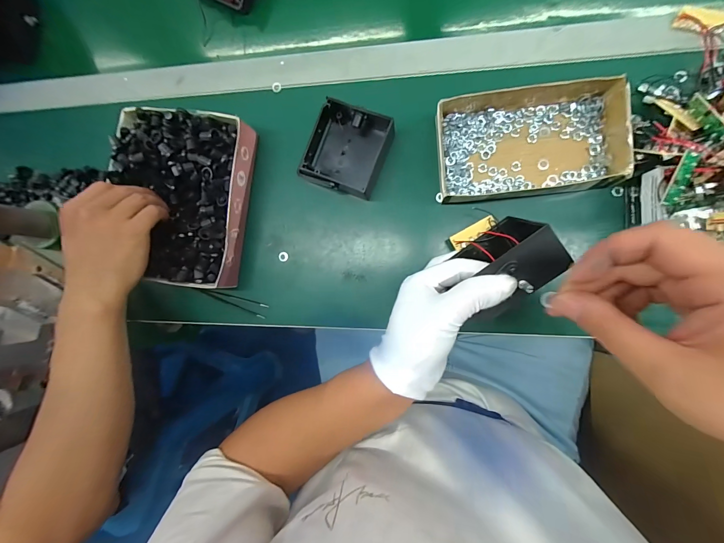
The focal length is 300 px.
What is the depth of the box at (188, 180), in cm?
37.5
